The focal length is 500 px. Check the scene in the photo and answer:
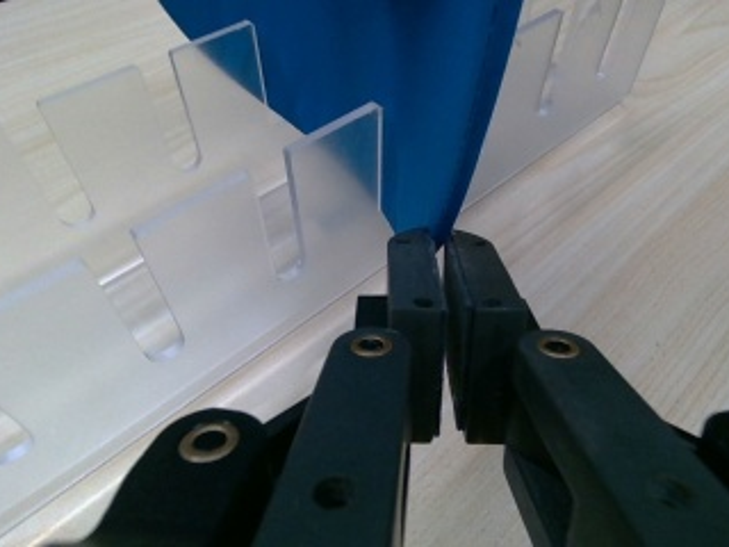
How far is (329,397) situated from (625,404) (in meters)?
0.038

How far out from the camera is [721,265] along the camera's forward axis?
0.553 ft

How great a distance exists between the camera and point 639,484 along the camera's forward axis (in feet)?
0.160

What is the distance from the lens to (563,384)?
2.58 inches

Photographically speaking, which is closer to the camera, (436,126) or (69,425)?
(436,126)

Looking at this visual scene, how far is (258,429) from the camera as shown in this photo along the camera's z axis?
64 millimetres

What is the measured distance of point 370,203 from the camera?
15.1cm

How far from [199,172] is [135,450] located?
0.094m

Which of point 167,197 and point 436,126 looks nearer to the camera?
point 436,126

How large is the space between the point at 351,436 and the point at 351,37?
114 millimetres

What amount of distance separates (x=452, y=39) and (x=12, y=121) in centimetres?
24.5

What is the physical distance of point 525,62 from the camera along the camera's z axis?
15.9 centimetres

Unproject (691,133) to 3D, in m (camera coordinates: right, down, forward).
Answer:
(0.149, -0.064, 0.213)

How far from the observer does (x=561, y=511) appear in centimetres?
6.7

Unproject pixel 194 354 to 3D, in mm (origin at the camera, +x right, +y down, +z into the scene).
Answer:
(-47, 22, 141)

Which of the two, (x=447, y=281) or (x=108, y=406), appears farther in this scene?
(x=108, y=406)

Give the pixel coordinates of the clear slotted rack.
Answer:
(149, 263)

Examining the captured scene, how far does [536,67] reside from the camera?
0.540 feet
